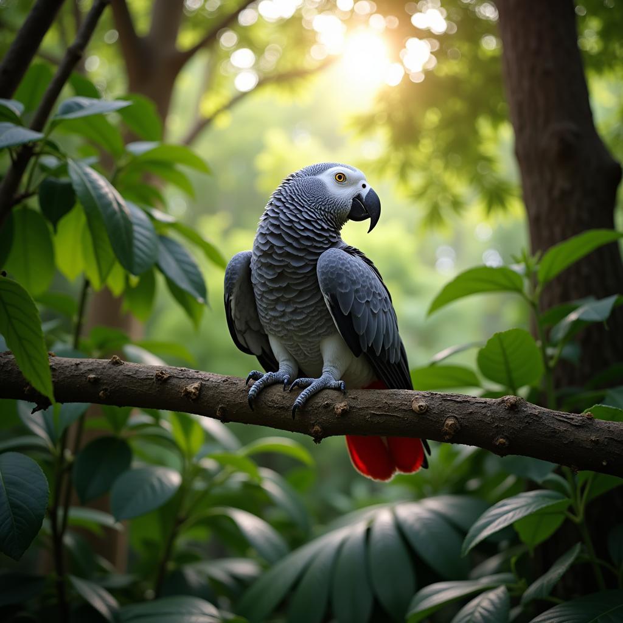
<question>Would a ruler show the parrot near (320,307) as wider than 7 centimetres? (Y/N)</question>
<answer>Y</answer>
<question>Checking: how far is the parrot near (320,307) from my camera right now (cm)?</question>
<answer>77.6 centimetres</answer>
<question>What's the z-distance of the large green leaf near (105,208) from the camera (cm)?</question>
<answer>72.3 centimetres</answer>
